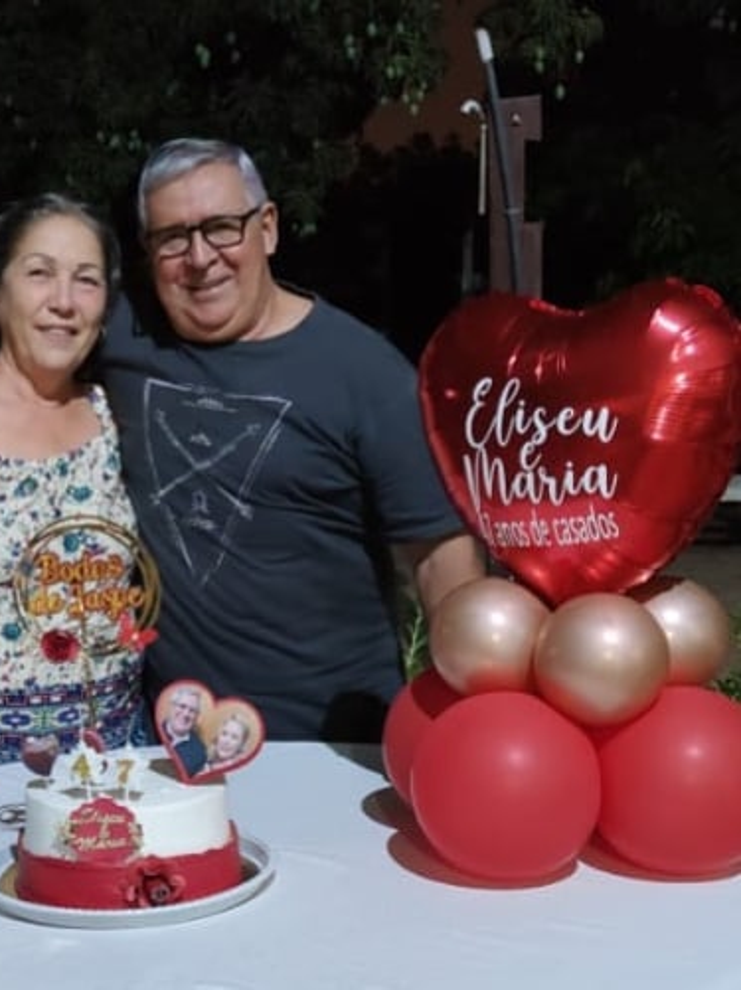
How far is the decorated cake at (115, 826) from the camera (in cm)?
187.9
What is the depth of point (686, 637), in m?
2.00
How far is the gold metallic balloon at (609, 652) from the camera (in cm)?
189.0
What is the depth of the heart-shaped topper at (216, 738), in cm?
193.6
